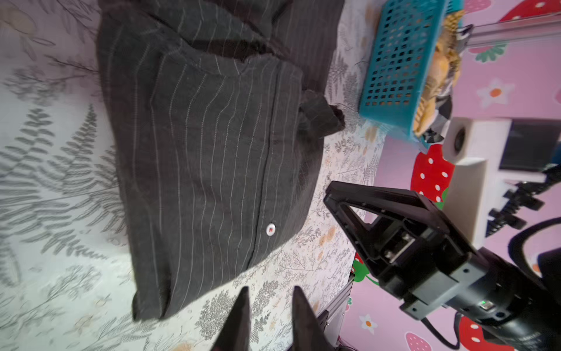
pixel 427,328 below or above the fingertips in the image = below
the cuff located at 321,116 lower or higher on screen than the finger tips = higher
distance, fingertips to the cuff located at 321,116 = 18.5cm
